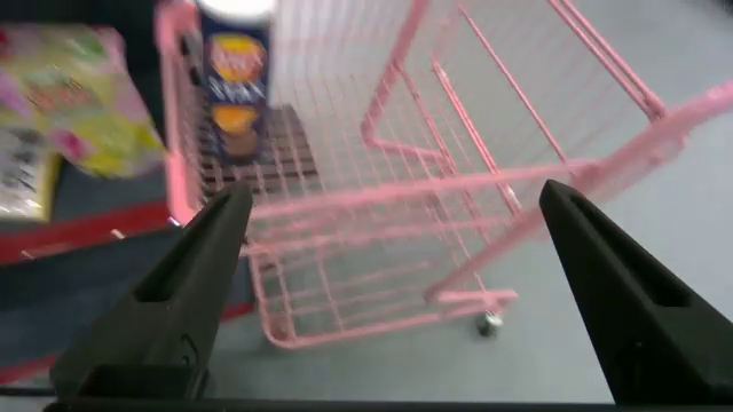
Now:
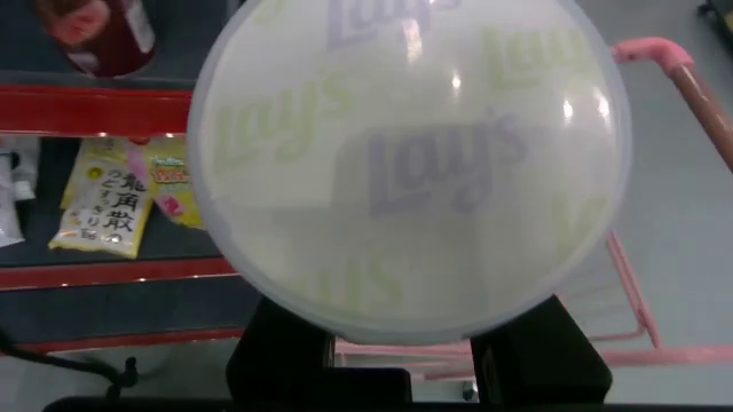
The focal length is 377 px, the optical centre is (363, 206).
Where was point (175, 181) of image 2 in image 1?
[64, 105]
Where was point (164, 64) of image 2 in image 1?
out of view
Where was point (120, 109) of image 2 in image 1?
out of view
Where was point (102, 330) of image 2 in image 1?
[58, 346]
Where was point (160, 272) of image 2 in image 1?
[84, 236]
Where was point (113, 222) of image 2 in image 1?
[8, 183]
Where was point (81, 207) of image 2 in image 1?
out of view
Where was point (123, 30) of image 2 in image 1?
out of view
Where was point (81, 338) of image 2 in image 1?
[35, 360]
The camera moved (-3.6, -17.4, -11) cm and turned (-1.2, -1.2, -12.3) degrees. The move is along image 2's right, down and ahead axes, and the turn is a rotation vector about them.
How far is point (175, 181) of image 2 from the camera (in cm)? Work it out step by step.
Same point in image 1: (64, 105)
Lens distortion: small
With the camera's turn undone = (64, 105) rotated by (1.2, 1.2, 12.3) degrees = (103, 38)
Disparity in y = 38 - 181 = -143 px
Pixels from centre = 38 - 206 = -168 px
Depth = (focal length × move down - pixels from centre × move ahead) / disparity = (377 × (-17.4) - (-168) × (-11)) / (-143) = (-6559.8 - 1848) / (-143) = -8407.8 / (-143) = 58.8 cm
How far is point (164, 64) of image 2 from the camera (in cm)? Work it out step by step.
Same point in image 1: out of view, so can't triangulate
Estimated depth ≈ 30.4 cm
